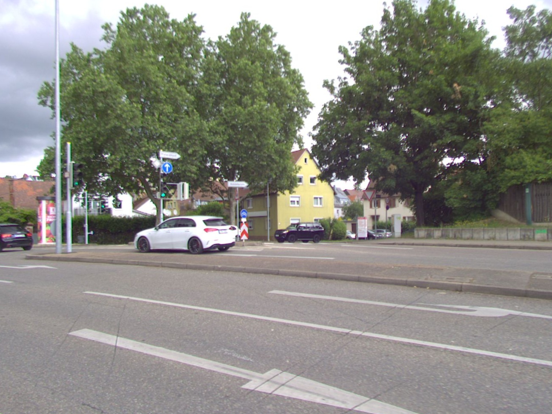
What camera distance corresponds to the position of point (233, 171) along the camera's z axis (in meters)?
43.1

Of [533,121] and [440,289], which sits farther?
[533,121]

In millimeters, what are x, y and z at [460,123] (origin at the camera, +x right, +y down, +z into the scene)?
(9025, -3971, 20446)

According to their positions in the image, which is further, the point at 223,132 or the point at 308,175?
the point at 308,175

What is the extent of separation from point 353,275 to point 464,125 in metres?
15.6

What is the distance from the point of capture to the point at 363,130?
26021 mm

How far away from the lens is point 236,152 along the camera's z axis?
121 feet

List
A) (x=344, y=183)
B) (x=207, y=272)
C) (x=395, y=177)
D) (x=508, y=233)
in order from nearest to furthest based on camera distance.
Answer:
(x=207, y=272) < (x=508, y=233) < (x=395, y=177) < (x=344, y=183)

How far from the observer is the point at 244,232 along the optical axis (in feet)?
51.7

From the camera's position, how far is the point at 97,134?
32632 mm

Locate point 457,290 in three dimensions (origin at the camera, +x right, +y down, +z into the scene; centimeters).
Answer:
(323, 145, 739)

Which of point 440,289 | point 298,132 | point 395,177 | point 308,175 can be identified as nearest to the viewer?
point 440,289

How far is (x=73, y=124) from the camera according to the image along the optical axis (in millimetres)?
39538

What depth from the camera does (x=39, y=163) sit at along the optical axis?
36.3m

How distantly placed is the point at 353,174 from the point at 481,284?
63.7ft

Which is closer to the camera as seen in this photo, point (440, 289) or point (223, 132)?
point (440, 289)

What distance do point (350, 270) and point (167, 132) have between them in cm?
2839

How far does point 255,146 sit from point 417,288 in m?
29.5

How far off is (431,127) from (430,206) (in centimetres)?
1491

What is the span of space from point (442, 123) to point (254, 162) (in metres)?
24.8

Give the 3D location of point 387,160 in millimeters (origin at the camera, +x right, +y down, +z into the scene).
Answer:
(5950, -2380, 22347)

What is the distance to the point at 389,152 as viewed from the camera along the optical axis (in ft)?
76.2

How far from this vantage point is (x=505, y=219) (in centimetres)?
1965
